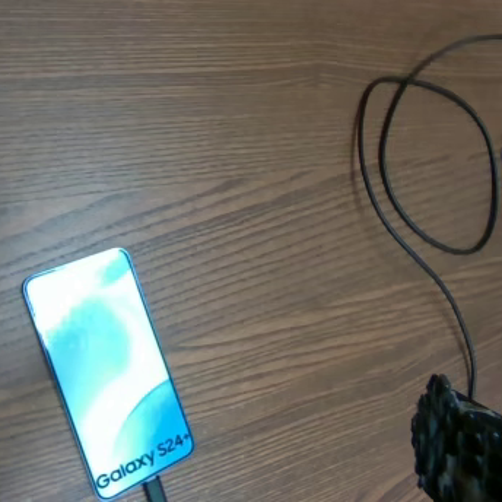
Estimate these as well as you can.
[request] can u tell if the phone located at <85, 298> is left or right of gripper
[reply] Left
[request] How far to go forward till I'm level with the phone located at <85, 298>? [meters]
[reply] Around 0.203 metres
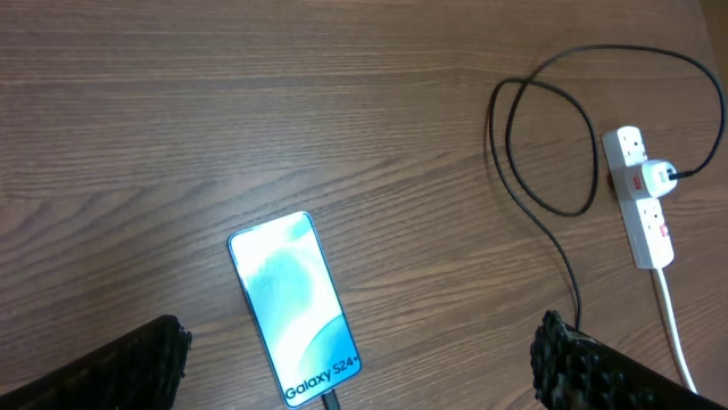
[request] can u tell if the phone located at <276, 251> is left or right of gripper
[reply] Left
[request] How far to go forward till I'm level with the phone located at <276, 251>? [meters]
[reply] Around 0.203 metres
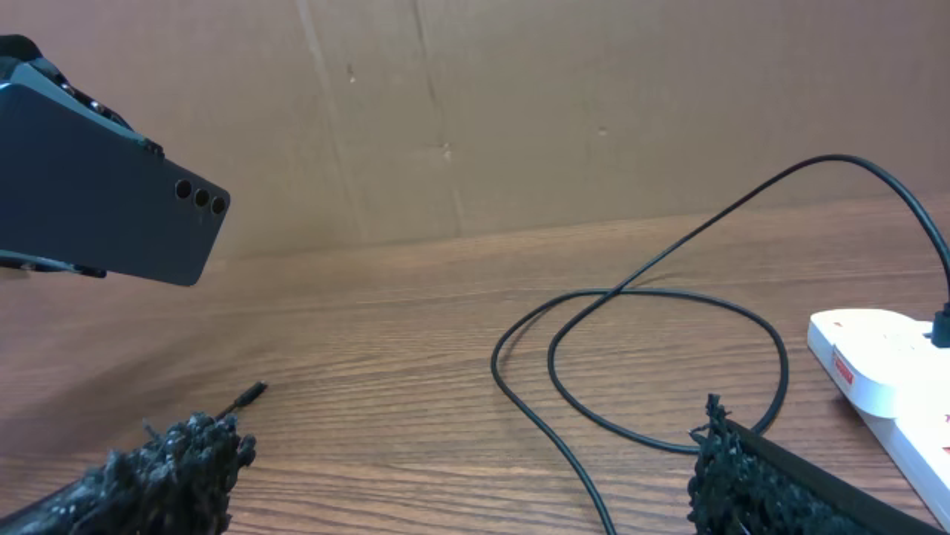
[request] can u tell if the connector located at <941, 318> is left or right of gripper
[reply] Right
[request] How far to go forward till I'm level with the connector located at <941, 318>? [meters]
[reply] Around 0.146 metres
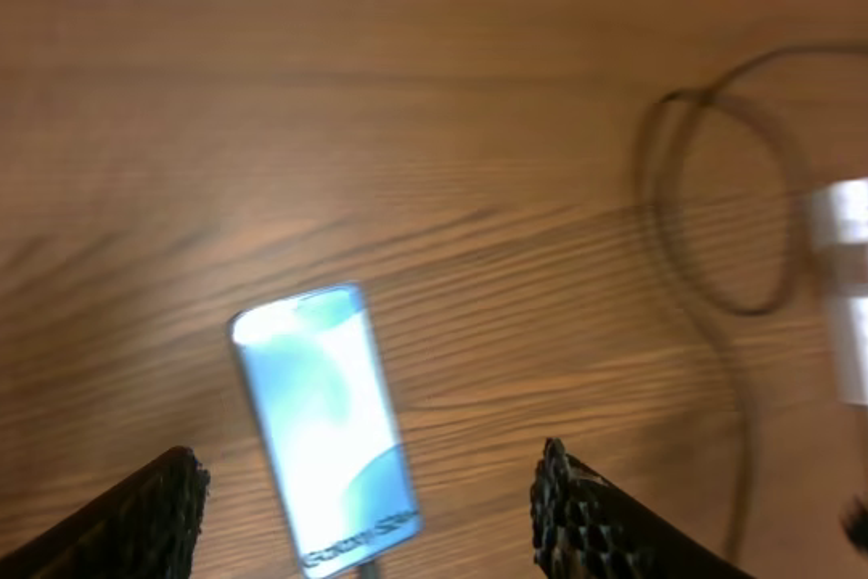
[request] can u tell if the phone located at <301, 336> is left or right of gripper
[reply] Left
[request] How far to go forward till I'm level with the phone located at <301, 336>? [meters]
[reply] Around 0.183 metres
